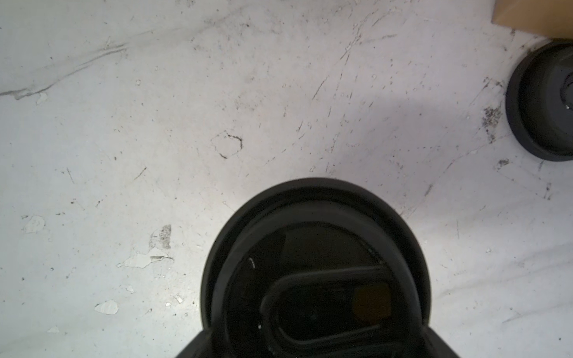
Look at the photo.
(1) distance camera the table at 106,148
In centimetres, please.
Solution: Roughly 22.5 centimetres from the viewpoint.
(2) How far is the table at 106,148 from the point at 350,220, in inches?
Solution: About 8.5 inches.
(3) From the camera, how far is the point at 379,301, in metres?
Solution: The camera is 0.086 metres from the point at 379,301.
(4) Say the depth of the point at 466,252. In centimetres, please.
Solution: It's about 19.9 centimetres away.
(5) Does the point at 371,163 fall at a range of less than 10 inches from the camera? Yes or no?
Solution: Yes.
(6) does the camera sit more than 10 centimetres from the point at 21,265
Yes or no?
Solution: Yes.
